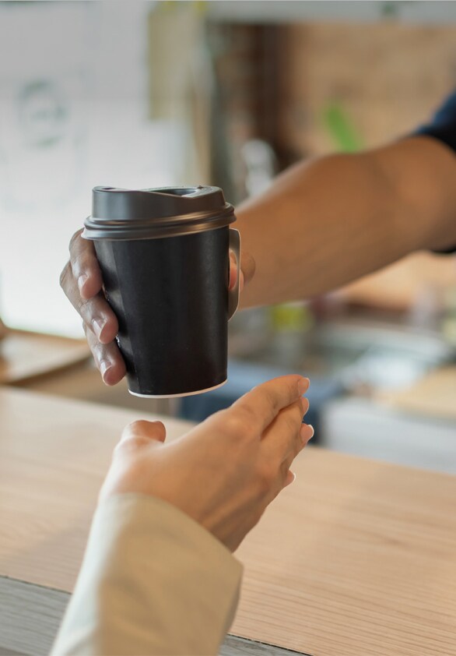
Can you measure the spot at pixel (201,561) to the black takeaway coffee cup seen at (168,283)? ~16.8 centimetres
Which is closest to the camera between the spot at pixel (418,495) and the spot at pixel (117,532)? the spot at pixel (117,532)
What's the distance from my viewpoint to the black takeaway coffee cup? ~76.7 centimetres
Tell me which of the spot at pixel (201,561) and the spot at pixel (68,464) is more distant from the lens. the spot at pixel (68,464)
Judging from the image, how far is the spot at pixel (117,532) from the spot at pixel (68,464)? ~43.1 centimetres
